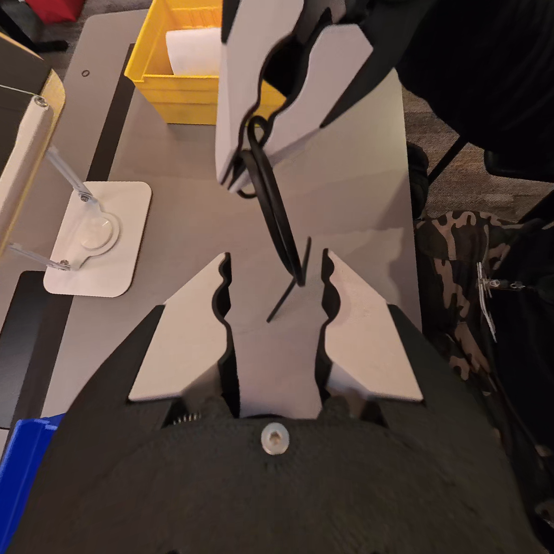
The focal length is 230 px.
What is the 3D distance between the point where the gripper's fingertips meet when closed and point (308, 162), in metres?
0.344

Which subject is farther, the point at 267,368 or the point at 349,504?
the point at 267,368

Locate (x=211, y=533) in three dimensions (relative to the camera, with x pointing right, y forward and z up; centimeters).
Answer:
(-1.1, 3.8, -4.2)

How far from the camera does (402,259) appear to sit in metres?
0.367

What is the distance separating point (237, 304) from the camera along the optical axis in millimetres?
375

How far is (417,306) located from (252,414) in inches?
11.43

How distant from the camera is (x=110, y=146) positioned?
1.592ft

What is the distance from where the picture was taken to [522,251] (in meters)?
0.294

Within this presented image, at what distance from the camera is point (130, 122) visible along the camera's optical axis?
0.496 metres

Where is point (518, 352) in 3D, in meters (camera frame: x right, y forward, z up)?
(0.287, 0.276, -0.090)

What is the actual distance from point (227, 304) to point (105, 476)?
69mm

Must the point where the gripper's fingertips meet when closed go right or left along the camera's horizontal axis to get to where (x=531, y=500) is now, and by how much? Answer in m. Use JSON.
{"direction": "right", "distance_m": 0.321}

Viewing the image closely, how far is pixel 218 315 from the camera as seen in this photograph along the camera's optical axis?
0.289 ft

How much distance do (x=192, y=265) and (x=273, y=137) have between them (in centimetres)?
31.4

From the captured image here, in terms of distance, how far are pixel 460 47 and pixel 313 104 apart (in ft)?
0.600

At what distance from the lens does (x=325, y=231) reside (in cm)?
39.2

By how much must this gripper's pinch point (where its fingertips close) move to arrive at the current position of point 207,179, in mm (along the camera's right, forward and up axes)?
(-133, 290, 170)

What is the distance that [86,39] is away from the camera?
0.580m

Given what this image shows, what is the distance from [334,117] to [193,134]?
17.66 inches

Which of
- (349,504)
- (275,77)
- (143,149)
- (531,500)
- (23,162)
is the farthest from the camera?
(143,149)

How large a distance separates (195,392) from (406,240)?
0.396 m

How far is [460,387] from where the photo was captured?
0.062 m

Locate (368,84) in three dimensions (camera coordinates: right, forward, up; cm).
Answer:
(4.8, 12.1, 10.1)

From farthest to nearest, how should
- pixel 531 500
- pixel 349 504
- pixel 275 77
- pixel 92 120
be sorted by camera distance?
pixel 92 120 > pixel 531 500 > pixel 275 77 > pixel 349 504

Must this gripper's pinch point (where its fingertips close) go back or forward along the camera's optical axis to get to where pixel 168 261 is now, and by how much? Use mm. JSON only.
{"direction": "forward", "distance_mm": 255}

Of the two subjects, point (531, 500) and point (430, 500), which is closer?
point (430, 500)
